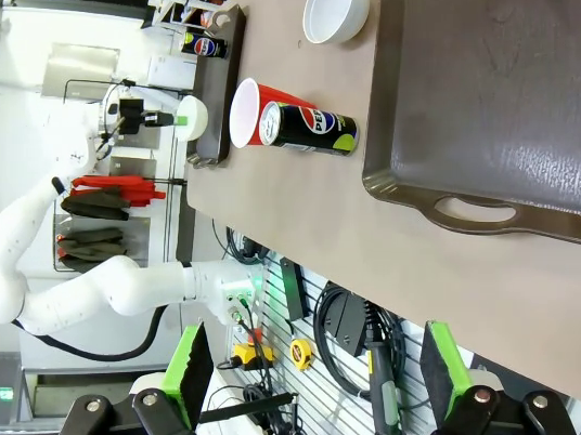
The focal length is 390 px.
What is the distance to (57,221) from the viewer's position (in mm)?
3734

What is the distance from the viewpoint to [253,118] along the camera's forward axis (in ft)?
1.688

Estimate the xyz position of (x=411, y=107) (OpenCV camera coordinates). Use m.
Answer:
(0.131, -0.121, 0.404)

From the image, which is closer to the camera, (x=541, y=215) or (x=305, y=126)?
(x=541, y=215)

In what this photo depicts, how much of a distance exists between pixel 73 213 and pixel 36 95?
1324 millimetres

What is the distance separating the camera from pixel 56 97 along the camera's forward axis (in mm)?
3501

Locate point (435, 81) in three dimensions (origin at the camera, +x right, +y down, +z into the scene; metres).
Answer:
(0.149, -0.142, 0.373)

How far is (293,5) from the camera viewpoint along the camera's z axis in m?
0.645

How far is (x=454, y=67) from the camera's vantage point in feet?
1.148

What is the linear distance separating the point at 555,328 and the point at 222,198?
2.479ft

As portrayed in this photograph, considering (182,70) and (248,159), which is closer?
(248,159)

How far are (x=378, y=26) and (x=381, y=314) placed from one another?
43.9 cm

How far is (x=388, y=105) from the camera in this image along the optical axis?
424 millimetres

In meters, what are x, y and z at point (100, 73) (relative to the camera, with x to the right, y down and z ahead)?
(-2.039, -1.536, 3.672)

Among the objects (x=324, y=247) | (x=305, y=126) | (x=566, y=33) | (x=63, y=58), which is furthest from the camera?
(x=63, y=58)

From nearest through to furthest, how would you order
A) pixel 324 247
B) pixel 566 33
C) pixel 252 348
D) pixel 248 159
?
pixel 566 33 < pixel 324 247 < pixel 248 159 < pixel 252 348

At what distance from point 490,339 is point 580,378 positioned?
9.6 centimetres

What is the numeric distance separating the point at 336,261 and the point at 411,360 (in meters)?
0.225

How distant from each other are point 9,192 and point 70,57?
1551mm

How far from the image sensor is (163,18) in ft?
10.908

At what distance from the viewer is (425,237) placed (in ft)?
1.276

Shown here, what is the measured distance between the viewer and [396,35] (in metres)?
0.412

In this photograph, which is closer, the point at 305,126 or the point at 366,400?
the point at 305,126
